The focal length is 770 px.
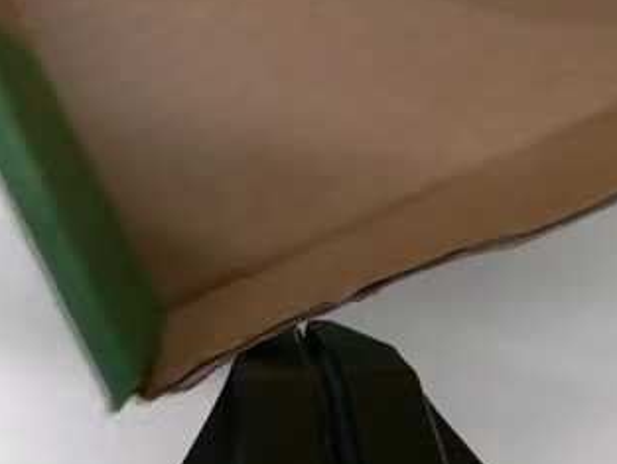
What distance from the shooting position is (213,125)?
0.399 ft

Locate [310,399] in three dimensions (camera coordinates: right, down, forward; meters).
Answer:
(0.000, 0.016, 0.073)

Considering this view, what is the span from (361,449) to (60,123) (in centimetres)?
6.8

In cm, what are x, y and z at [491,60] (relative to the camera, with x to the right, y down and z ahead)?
(3.0, -2.8, 13.0)

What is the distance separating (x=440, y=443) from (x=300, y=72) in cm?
7.1

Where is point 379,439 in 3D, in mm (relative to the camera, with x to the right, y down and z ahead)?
(6, 19, 69)

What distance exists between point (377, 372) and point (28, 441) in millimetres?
69

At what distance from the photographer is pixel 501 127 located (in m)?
0.131

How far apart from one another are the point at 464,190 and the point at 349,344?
0.161ft

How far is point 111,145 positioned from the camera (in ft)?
0.388

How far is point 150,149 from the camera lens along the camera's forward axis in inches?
4.71

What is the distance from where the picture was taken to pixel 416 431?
0.071 meters

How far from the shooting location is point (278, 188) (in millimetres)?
123

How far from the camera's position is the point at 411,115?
12.8 centimetres

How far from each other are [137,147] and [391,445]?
0.069m

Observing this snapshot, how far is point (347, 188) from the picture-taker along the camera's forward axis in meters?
0.126

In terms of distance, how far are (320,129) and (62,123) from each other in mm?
40

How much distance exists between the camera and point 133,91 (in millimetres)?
119
